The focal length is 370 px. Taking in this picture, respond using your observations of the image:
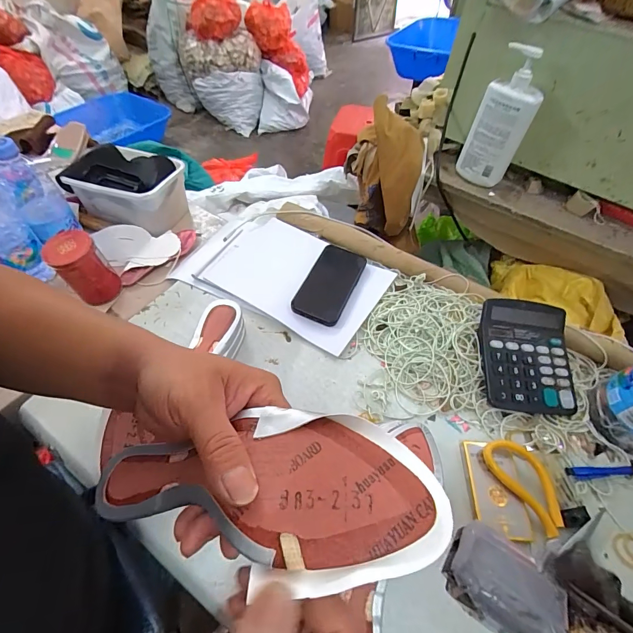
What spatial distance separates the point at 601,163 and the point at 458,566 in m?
0.898

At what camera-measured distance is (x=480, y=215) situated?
0.921 meters

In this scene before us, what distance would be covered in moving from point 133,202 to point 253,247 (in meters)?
0.222

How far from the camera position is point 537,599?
21.1 centimetres

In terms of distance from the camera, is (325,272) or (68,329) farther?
(325,272)

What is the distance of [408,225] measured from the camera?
102.0cm

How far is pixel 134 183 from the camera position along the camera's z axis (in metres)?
0.657

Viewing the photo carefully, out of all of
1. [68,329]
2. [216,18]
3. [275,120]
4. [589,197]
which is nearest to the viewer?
[68,329]

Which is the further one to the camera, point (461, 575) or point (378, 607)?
point (378, 607)

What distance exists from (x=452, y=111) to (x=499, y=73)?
0.146m

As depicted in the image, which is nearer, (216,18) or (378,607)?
(378,607)

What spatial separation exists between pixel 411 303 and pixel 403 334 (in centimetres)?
5.9

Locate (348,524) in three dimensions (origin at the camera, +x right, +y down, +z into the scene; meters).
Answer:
(0.017, 0.108, 0.191)

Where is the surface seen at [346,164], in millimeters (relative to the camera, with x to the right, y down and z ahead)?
(85, -423, 1027)

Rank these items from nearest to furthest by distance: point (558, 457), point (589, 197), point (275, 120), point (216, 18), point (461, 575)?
1. point (461, 575)
2. point (558, 457)
3. point (589, 197)
4. point (216, 18)
5. point (275, 120)

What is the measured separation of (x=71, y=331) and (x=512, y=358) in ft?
1.580

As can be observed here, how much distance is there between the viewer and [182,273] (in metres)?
0.609

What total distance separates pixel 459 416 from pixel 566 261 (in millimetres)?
652

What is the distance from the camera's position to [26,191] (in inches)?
23.85

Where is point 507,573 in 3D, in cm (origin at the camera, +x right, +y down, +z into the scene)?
(11.4, 15.3, 22.0)

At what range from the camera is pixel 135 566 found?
0.413 m

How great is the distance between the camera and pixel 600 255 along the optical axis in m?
0.816

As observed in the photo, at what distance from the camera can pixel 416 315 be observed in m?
0.535
